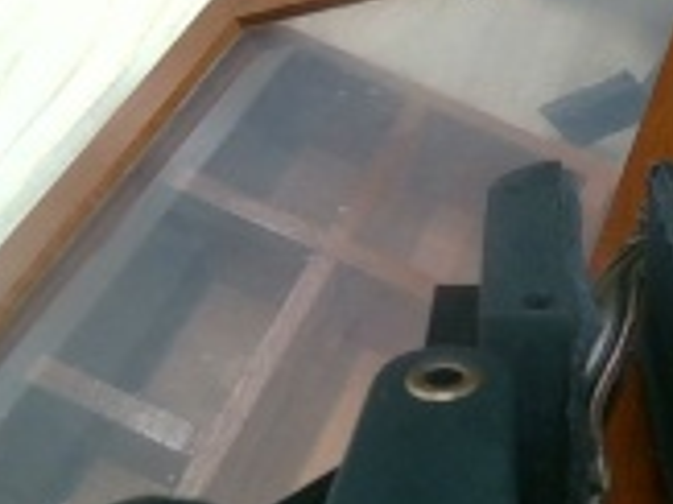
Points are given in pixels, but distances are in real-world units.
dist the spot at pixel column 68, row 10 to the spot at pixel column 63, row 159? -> 7.1 centimeters
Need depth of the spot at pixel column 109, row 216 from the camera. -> 27.5 centimeters
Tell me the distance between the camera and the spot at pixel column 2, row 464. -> 22.9 centimeters
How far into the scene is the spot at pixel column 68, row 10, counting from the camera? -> 37.1 centimeters
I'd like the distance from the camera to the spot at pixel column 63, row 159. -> 33.7 centimeters
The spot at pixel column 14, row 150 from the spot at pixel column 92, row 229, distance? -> 8.2 centimeters
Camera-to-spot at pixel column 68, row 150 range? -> 33.9 centimeters
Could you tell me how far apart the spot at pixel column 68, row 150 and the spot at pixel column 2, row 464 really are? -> 14.0 centimeters
